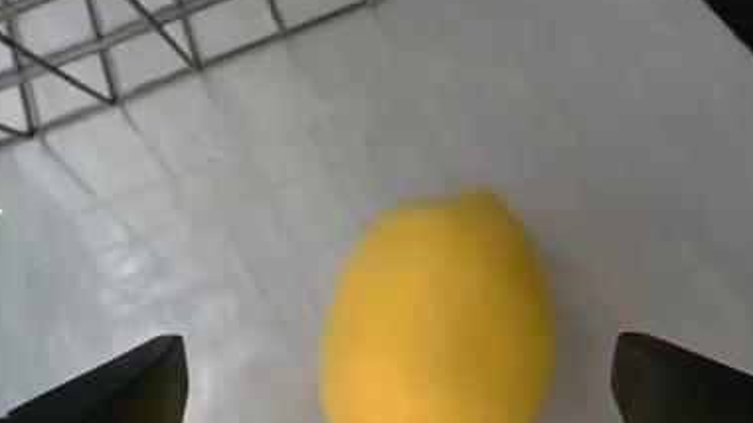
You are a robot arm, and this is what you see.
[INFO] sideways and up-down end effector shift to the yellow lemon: 0.7cm right, 0.1cm up
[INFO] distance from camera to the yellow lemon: 11.5cm
